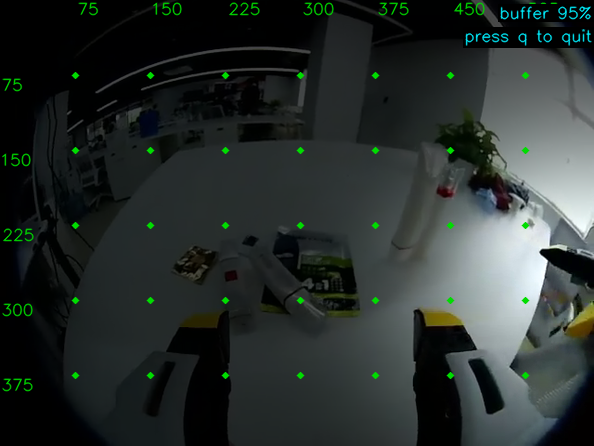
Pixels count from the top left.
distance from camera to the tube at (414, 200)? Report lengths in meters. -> Approximately 0.227 m.
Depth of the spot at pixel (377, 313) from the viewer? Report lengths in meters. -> Approximately 0.217 m.
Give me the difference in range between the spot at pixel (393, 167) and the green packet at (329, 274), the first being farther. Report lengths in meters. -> Approximately 0.499 m.
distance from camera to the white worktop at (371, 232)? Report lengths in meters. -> Approximately 0.354 m.
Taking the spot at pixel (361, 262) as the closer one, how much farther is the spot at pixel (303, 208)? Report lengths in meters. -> Approximately 0.110 m.
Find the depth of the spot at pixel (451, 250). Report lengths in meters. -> Approximately 0.333 m.
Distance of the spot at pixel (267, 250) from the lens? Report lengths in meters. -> Approximately 0.248 m.
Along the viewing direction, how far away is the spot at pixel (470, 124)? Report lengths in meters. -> Approximately 0.623 m.
